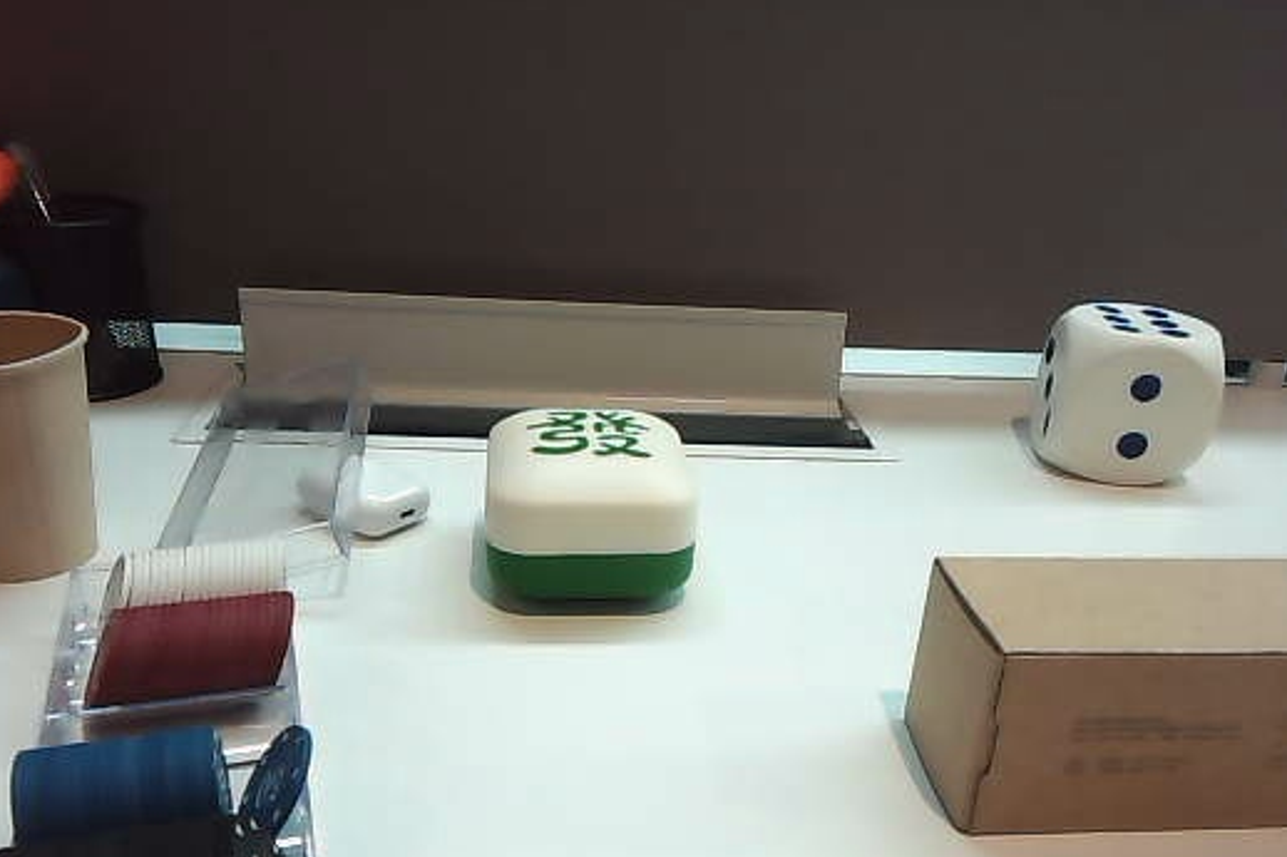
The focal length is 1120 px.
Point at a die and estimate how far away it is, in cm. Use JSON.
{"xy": [1129, 393], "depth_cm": 59.4}
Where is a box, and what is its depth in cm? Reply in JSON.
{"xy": [1089, 696], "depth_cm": 33.6}
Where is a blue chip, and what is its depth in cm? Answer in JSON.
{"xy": [274, 791], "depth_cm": 30.5}
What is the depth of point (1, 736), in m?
0.371
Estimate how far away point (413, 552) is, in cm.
50.0
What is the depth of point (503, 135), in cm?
65.0
